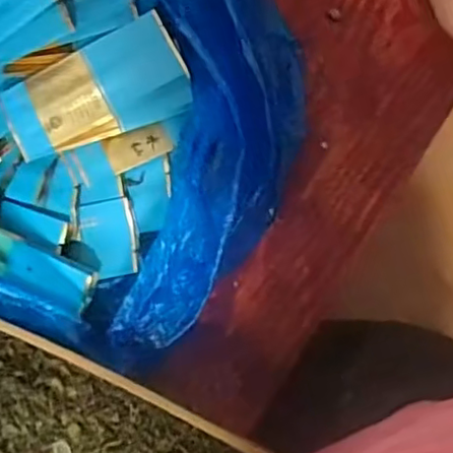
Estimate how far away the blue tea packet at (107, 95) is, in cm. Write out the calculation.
Edges: (14, 141), (179, 52)
Actual size ~ 13.3 cm
Apparent size = sqrt((179 - 14)**2 + (141 - 52)**2) = 187 px
Focal length ~ 640 px
Depth = focal length * actual size / apparent size = 640 * 13.3 / 187 = 45.5 cm
